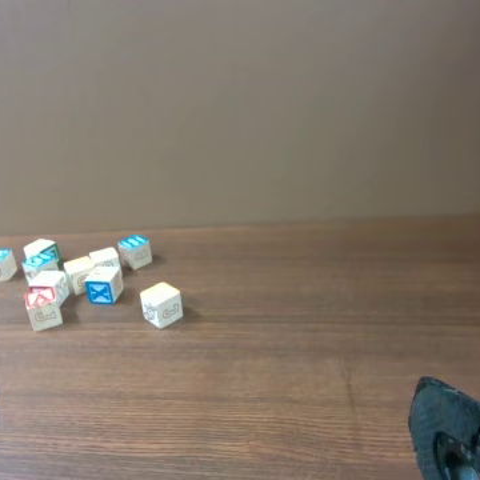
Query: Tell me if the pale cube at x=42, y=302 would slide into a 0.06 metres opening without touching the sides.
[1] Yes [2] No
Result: 1
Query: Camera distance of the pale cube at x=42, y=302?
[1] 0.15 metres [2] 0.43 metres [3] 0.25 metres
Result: 2
